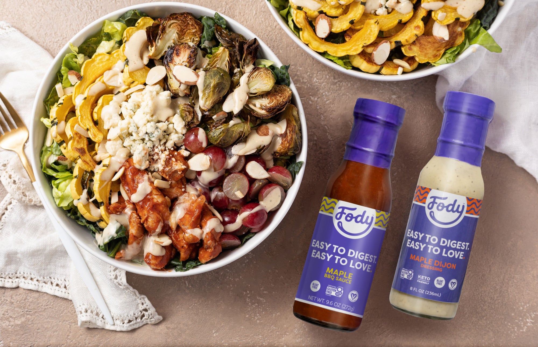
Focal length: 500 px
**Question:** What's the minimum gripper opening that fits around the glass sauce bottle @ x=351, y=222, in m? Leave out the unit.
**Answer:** 0.052

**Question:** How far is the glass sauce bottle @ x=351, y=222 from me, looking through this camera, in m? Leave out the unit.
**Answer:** 0.385

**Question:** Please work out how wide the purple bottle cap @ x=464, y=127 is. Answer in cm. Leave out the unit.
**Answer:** 3.5

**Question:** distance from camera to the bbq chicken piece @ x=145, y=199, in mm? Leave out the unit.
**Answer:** 358

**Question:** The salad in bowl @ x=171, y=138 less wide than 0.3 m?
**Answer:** Yes.

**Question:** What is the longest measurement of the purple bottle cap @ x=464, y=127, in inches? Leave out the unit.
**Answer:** 2.0

